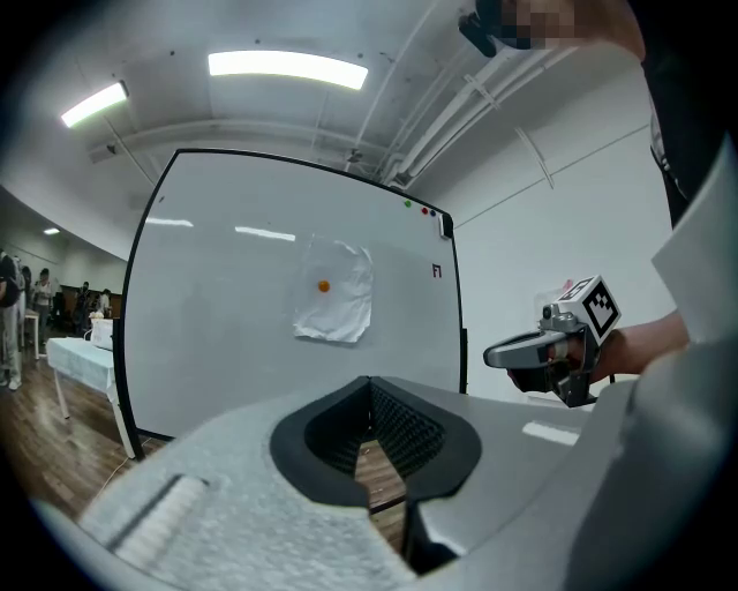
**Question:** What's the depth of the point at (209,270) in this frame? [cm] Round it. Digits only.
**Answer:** 37

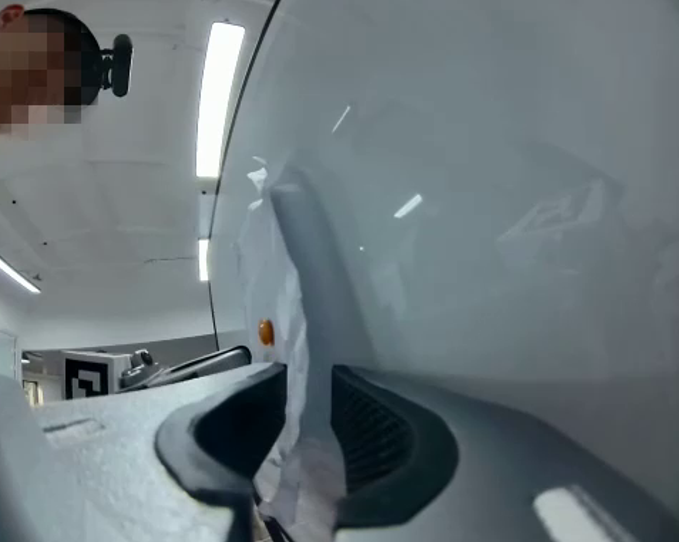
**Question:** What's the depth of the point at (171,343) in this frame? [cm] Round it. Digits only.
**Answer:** 350

